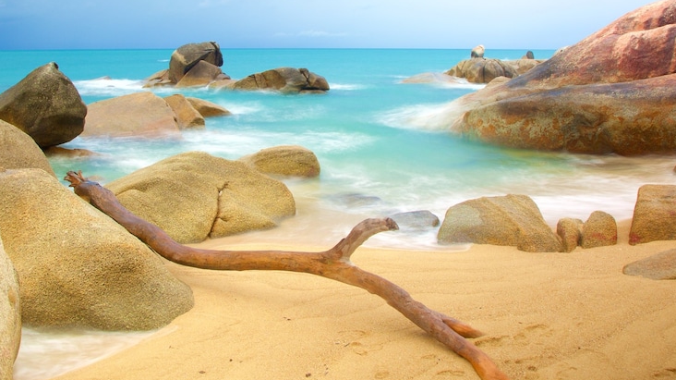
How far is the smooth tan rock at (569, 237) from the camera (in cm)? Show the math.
Endpoints: (567, 217), (567, 252)
Physical size ≈ 27.3 cm
Size in the image = 252 − 217 = 35 px
Focal length ≈ 580 px
Depth = focal length × physical size / size in the image = 580 × 27.3 / 35 = 452.4 cm
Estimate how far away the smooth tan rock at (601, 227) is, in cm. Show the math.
Endpoints: (598, 210), (598, 247)
Physical size ≈ 28.4 cm
Size in the image = 247 − 210 = 37 px
Depth = focal length × physical size / size in the image = 580 × 28.4 / 37 = 445.2 cm
